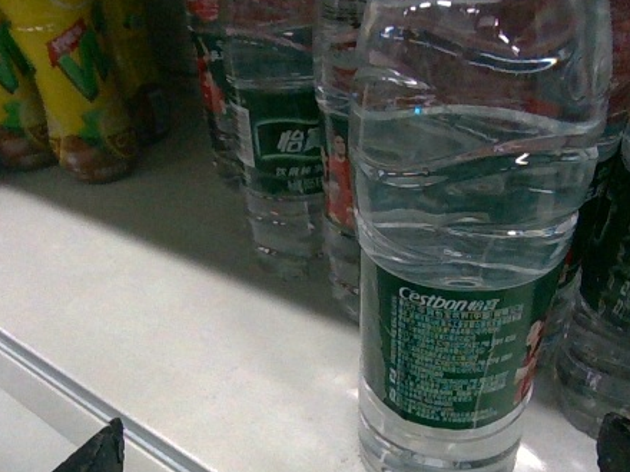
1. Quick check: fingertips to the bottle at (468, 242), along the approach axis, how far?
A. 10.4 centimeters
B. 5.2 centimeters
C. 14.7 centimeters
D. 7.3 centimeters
B
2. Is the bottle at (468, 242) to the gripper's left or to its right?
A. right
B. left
A
